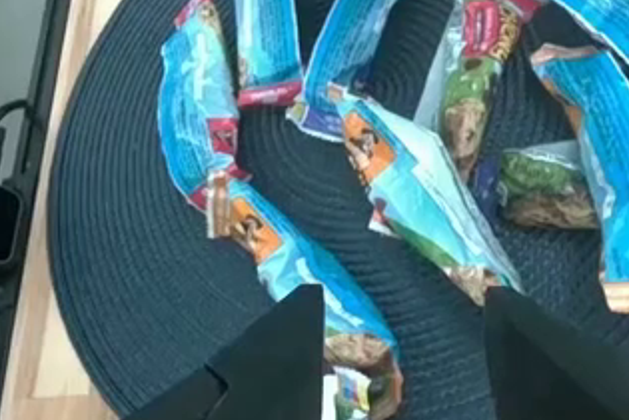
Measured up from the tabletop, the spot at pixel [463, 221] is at 1.5in.
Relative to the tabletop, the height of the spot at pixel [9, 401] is 0.0in.
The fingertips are 6.4in off the tabletop.
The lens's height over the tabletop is 10.6in.
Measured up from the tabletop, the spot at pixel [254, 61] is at 1.0in.
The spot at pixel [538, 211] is 0.7in above the tabletop.
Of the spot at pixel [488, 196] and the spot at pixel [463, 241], the spot at pixel [463, 241] is higher.
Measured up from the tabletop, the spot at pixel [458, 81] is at 1.0in.
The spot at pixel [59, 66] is 0.0in above the tabletop.
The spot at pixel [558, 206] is 0.9in above the tabletop.
